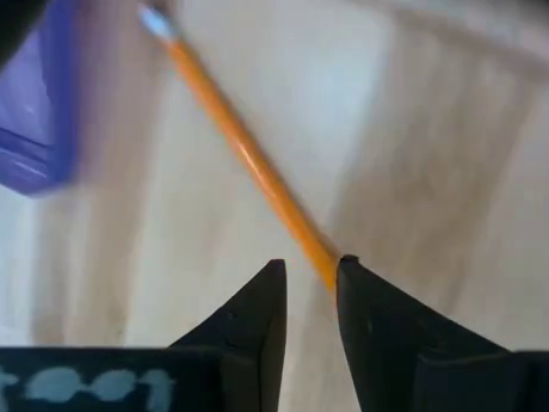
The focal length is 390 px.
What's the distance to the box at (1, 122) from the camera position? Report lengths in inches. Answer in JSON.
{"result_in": 9}
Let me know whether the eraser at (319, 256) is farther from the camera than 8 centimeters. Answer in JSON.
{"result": true}
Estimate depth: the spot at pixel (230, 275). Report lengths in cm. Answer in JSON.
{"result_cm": 17}
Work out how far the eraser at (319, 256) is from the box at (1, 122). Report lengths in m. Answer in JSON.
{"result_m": 0.20}
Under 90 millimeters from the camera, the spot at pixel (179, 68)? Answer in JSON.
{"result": false}
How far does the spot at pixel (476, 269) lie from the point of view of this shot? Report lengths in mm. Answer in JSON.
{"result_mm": 125}
